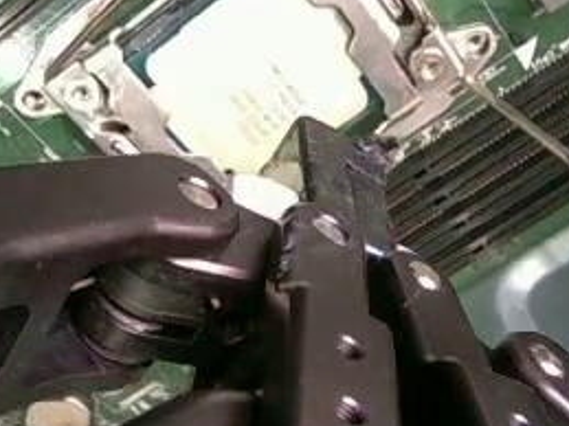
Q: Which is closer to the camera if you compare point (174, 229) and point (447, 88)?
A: point (174, 229)
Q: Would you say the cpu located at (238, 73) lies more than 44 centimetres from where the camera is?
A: nope
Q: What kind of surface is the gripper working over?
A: a green circuit board
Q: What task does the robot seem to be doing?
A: installing or removing a computer part
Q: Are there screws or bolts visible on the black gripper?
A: Yes, the black gripper has visible metal screws or bolts.
